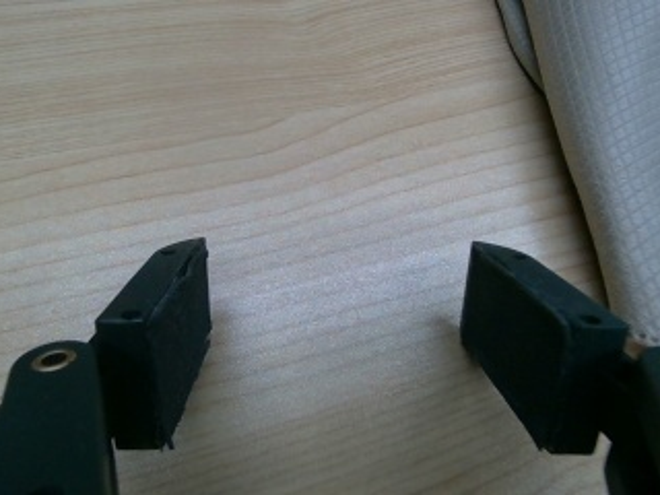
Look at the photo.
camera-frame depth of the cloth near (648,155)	142 millimetres
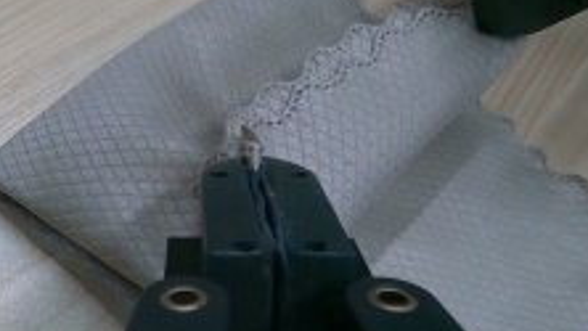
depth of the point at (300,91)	118 millimetres
